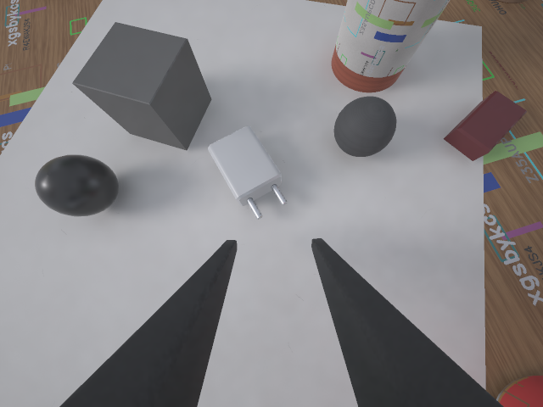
How far does the charger @ [247, 168] lie from the point of view of this shot? Write numbers in words.
Fourteen centimetres.

Give me the range from the camera to the cube @ [147, 84]. Write numbers in words.
Twelve centimetres.

From the camera, how far is the ball @ [365, 126]? Write numbers in words.
Thirteen centimetres.

camera to point [462, 22] distance pls
Write numbers in words.
Nineteen centimetres.

Of point [84, 185] and point [144, 127], which lies nearer to the camera?
Point [84, 185].

depth of the block @ [485, 125]
Write numbers in words.
Fifteen centimetres.

